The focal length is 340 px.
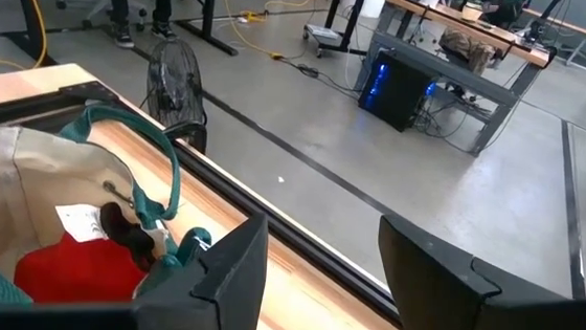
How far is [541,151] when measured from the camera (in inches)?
126.50

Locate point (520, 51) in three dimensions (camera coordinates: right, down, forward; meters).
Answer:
(1.583, -0.786, 2.329)

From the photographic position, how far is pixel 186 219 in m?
0.419

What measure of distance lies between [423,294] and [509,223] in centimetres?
254.8

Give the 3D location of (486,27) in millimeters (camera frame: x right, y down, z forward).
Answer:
(1477, -1048, 2568)

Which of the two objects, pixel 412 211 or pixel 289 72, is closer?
pixel 412 211

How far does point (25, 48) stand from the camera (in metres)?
2.140

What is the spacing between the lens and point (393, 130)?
2.740 metres

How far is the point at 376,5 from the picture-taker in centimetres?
420.2

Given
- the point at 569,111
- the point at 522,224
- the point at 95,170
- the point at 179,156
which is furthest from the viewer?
the point at 569,111

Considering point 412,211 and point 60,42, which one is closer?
point 412,211

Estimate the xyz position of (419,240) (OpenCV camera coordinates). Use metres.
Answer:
(0.031, 0.019, 0.084)

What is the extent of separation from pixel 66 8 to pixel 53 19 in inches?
9.86

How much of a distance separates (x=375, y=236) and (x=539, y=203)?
1.553 metres

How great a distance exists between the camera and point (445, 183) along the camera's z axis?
2344 mm

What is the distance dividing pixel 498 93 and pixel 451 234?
49.58 inches

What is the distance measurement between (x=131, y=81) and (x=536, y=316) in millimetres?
2517

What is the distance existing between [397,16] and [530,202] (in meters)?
1.903

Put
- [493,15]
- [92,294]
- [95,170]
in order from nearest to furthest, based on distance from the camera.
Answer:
[92,294], [95,170], [493,15]

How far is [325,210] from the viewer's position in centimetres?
183.6

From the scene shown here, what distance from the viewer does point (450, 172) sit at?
247.4 cm

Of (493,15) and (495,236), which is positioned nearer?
(495,236)

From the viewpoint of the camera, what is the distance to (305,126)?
2430 mm
